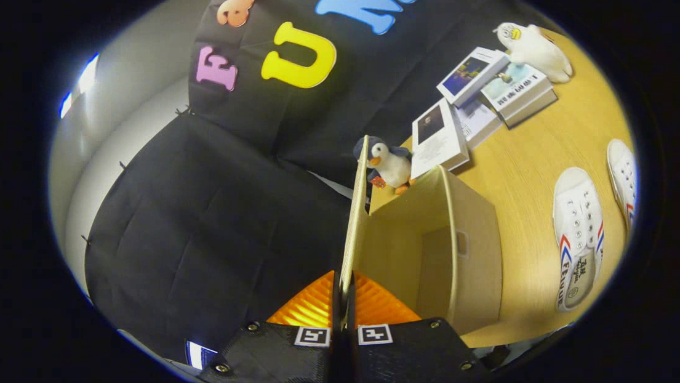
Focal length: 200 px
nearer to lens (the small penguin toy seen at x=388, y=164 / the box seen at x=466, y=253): the box
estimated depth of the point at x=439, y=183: 30.6cm
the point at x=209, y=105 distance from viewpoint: 90.9cm
